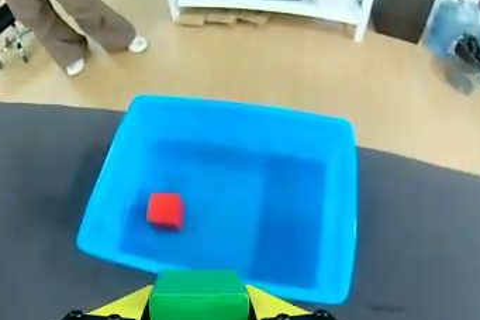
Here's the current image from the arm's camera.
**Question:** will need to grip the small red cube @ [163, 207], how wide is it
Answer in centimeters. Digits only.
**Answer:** 3.5

